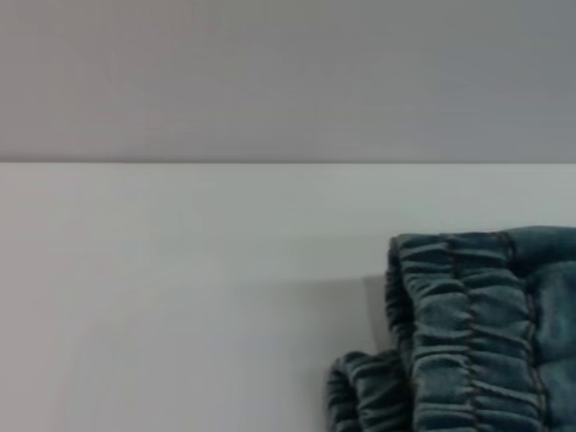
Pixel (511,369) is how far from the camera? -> Around 9.1 in
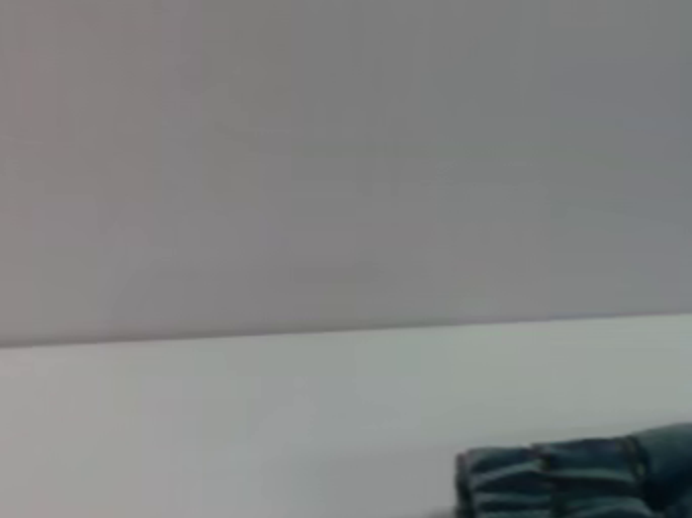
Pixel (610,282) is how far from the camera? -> Around 14.6 in
